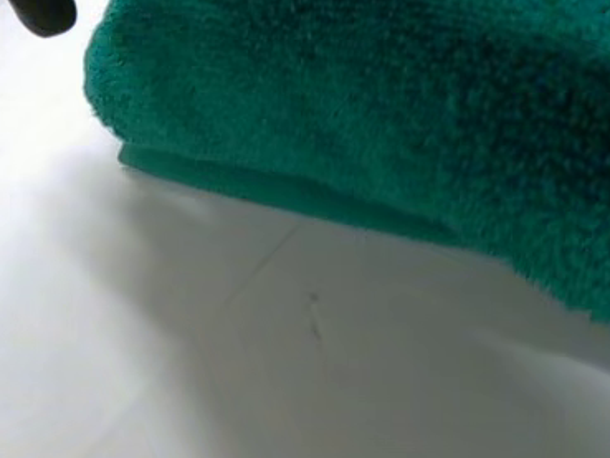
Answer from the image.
<question>Guess how far the surface at (x=75, y=227) is from the lens. (Unit: centimeters) Format: JSON</question>
<answer>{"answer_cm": 21.5}</answer>
<question>Estimate the camera's range to the surface at (x=63, y=291). (Unit: centimeters) Format: JSON</question>
<answer>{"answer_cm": 19.6}</answer>
<question>Could you work out the distance between the surface at (x=134, y=300) and the surface at (x=75, y=227) (centimeters)? Format: JSON</question>
<answer>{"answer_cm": 4.3}</answer>
<question>which is deeper the surface at (x=22, y=405) or the surface at (x=45, y=210)
Format: JSON</question>
<answer>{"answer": "surface at (x=45, y=210)"}</answer>
<question>What distance is there between the surface at (x=45, y=210) and the surface at (x=435, y=242) (centimeters)? Format: JSON</question>
<answer>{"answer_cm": 13.4}</answer>
<question>More than 8.7 centimeters between the camera and the surface at (x=138, y=415)? Format: JSON</question>
<answer>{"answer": true}</answer>
<question>Camera distance of the surface at (x=435, y=242) (centimeters)? Format: JSON</question>
<answer>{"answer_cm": 18.2}</answer>
